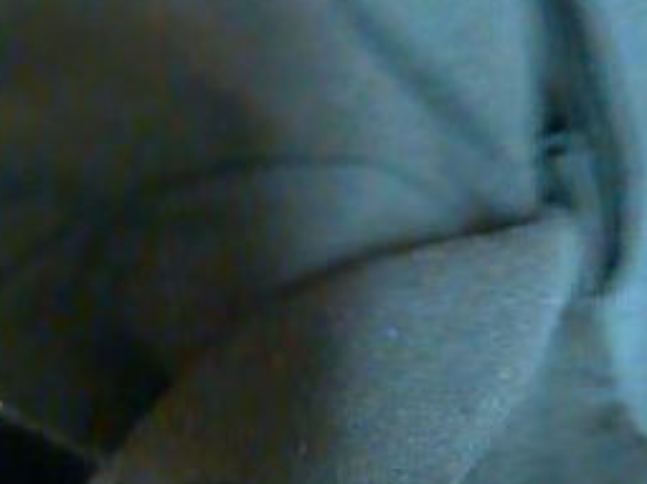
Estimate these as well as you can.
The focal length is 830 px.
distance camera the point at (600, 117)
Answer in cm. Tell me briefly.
It's roughly 23.3 cm from the lens.
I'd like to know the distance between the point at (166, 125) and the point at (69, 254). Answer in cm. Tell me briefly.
roughly 3.7 cm
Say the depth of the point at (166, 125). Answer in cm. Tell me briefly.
About 19.3 cm.
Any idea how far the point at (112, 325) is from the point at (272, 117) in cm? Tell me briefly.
It's about 6.1 cm.
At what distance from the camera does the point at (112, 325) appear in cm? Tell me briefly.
Somewhere near 18.8 cm.
